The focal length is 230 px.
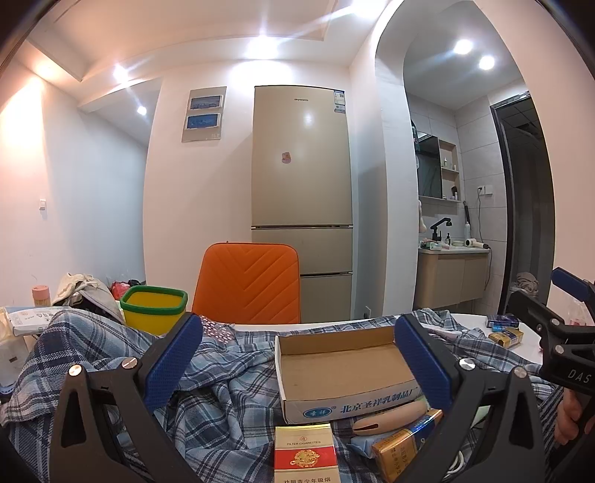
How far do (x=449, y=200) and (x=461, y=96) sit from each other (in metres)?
1.14

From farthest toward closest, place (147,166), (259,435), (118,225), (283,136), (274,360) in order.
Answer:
(118,225), (147,166), (283,136), (274,360), (259,435)

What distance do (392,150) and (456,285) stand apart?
1.07 metres

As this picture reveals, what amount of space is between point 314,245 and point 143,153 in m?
3.29

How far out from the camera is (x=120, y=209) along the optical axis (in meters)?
2.44

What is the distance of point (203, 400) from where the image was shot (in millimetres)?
225

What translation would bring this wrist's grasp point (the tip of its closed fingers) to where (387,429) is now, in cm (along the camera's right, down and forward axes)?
(8.2, 12.9, 1.4)

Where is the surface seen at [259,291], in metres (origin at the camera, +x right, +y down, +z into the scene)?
(-0.116, 0.136, 0.701)

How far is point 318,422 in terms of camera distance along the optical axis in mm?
205

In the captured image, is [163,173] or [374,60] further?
[163,173]

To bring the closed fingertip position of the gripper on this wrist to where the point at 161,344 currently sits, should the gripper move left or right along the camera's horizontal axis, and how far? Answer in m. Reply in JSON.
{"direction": "left", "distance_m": 0.055}

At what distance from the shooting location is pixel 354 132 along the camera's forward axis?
1.64 m

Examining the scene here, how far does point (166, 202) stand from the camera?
4.996 feet

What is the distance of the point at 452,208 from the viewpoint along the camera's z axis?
1.79 m

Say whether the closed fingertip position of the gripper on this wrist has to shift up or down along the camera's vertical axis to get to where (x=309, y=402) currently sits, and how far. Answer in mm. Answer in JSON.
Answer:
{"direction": "down", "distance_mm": 127}

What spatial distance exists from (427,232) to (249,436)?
2.00 metres

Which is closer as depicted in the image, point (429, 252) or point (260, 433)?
point (260, 433)

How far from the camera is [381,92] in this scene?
1.20m

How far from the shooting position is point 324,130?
3.652 ft

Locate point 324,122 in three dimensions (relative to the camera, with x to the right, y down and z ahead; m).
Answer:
(0.154, -0.687, 1.109)

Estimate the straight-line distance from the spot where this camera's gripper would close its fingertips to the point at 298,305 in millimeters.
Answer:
544

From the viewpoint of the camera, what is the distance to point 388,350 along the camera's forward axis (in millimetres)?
376

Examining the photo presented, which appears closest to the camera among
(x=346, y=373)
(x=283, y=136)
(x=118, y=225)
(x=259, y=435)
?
(x=259, y=435)

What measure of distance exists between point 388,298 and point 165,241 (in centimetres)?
163.3

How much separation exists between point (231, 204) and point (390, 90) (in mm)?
1414

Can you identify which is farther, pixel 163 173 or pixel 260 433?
pixel 163 173

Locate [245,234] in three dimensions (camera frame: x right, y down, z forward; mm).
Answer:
(-367, -94, 1619)
